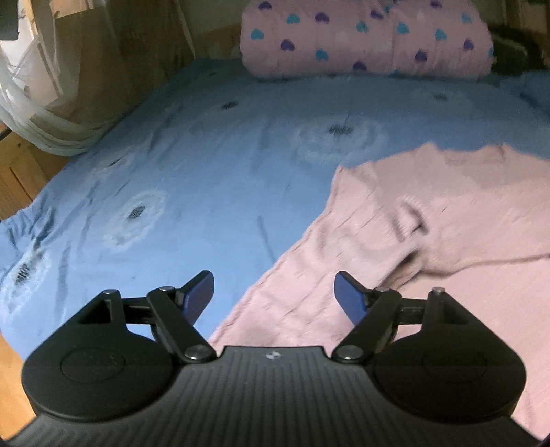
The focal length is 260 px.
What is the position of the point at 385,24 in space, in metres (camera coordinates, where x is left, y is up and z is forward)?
(-0.324, 0.566, 0.553)

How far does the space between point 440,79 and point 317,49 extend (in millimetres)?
410

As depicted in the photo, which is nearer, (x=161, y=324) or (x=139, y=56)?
(x=161, y=324)

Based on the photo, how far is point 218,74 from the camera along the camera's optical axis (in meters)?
1.092

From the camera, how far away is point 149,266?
0.310 meters

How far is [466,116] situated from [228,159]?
0.533 meters

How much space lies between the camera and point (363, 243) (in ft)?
0.758

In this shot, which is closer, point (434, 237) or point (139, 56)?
point (434, 237)

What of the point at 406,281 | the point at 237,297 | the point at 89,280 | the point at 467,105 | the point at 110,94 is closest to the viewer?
the point at 406,281

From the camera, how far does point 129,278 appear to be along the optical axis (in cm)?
30.1

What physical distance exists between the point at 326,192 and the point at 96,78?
2.892 ft

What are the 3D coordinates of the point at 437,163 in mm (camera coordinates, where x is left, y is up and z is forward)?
(-237, 78, 322)

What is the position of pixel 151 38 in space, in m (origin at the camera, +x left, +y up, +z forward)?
(0.590, 0.842, 0.900)

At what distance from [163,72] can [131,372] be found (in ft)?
4.470

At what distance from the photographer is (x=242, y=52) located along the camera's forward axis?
28.40 inches

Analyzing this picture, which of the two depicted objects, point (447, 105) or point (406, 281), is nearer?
point (406, 281)

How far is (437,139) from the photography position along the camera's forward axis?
1.241ft

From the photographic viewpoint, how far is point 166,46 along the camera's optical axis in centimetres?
102.6

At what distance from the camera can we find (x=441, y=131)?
0.396 metres

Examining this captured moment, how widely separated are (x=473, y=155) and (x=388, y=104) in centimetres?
26.0

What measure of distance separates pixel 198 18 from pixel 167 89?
0.538 m

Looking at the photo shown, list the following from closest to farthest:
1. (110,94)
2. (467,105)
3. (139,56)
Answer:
(467,105), (110,94), (139,56)

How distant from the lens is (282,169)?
399mm
